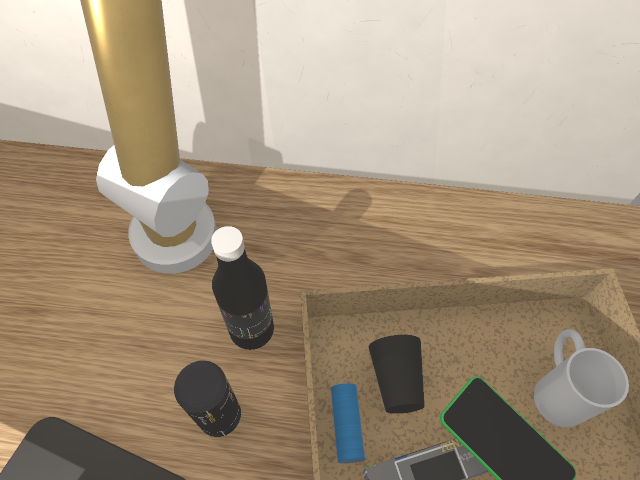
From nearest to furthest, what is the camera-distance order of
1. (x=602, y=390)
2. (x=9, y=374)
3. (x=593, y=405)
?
(x=593, y=405) → (x=602, y=390) → (x=9, y=374)

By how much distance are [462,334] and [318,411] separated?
0.22 m

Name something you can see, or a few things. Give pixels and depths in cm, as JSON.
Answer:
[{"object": "mug", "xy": [588, 379], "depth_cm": 63.8}, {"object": "phone", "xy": [502, 436], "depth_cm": 58.6}]

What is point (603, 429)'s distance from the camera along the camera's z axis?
2.099 ft

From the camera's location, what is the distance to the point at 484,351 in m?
0.69

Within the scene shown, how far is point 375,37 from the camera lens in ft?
2.21

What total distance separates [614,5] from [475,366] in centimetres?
45.7

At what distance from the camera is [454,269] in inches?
29.71

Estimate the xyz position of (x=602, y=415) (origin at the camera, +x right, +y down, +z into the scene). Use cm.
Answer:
(34.8, 21.6, 64.8)

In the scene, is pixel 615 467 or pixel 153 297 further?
pixel 153 297

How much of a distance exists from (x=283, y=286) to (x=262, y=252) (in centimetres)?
6.4

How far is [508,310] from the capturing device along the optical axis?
71.9cm

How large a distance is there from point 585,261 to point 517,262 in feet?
0.33

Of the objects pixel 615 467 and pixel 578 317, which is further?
pixel 578 317

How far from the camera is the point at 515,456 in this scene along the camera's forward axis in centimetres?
57.9

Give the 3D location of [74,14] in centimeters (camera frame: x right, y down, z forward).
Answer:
(-32.7, -30.0, 70.1)

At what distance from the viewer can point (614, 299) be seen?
0.66 m

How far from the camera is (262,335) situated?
665 mm
